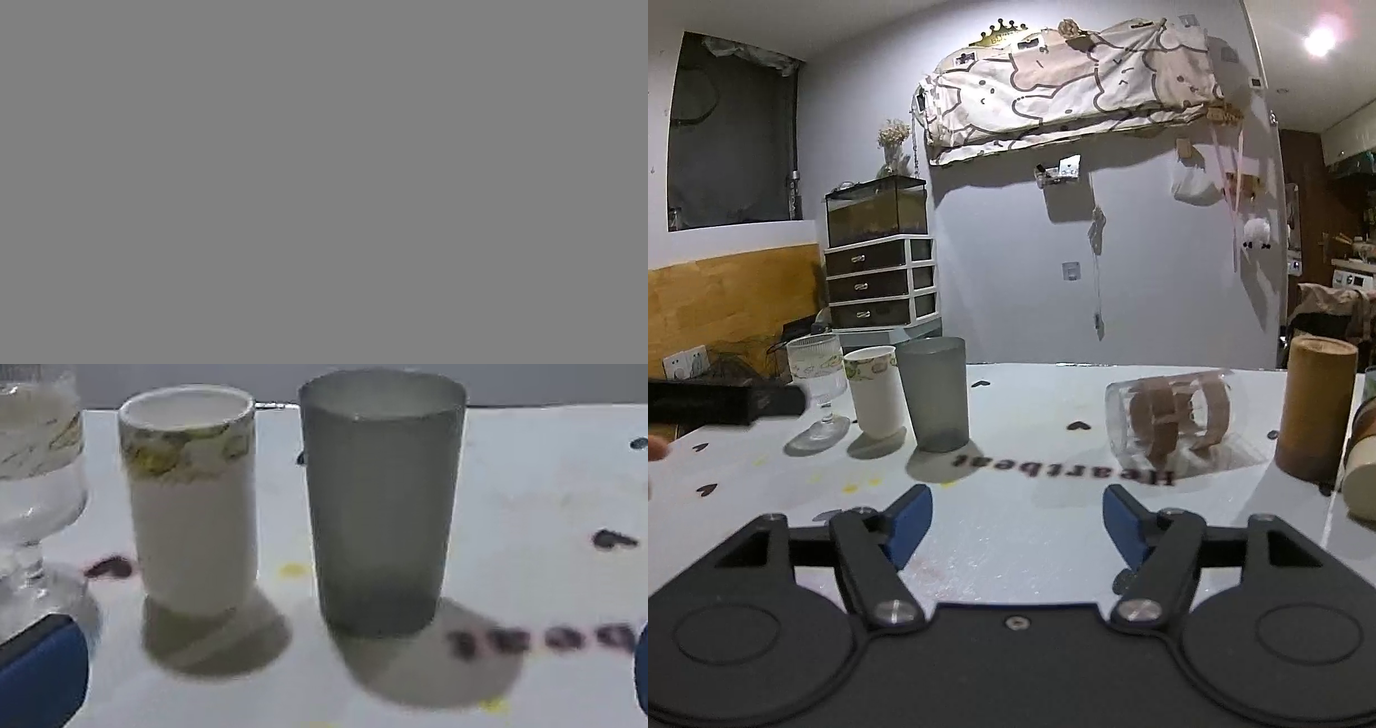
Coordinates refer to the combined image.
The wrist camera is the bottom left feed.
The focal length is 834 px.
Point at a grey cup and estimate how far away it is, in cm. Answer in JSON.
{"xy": [381, 501], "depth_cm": 35.5}
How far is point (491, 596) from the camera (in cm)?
41.3
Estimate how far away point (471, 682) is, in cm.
34.3
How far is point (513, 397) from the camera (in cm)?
130.4
